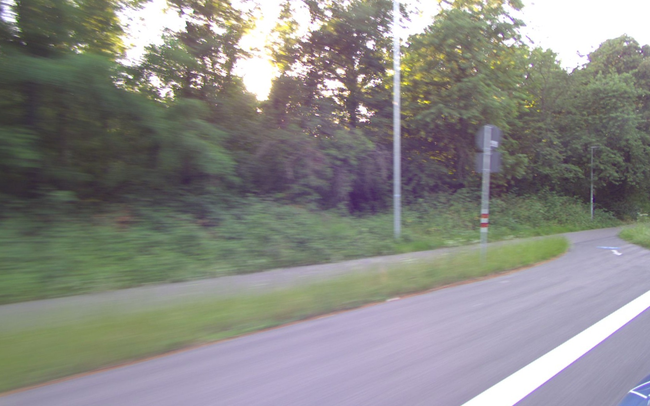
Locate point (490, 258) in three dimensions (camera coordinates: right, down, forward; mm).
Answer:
(3675, 1188, 8549)

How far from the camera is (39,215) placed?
349 inches

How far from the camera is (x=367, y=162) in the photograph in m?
16.5

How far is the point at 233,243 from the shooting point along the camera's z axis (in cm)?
930

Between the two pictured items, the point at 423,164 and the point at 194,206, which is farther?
the point at 423,164

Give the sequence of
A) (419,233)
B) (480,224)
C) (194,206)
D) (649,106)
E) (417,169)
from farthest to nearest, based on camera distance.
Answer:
(649,106), (417,169), (480,224), (419,233), (194,206)

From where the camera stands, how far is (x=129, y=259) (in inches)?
312

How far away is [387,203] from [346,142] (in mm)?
4695

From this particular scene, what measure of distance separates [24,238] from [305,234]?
641 centimetres

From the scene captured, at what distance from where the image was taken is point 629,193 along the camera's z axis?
32.6 m

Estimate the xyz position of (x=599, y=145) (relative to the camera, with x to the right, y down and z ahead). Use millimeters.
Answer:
(18804, -3771, 26262)

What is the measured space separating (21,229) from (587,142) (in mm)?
31733

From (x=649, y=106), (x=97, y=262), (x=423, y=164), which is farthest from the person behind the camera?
(x=649, y=106)

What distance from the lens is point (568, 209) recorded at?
80.2 ft

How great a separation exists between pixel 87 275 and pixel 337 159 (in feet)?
32.1

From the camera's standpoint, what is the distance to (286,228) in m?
11.3

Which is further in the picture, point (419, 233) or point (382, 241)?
point (419, 233)

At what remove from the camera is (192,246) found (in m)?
9.27

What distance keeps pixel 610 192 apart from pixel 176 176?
3655cm

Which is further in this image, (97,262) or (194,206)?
(194,206)

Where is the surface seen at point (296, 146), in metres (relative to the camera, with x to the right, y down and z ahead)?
(-1.08, -2.10, 15.02)

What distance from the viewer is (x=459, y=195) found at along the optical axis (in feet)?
61.0

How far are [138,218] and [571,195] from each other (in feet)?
98.0
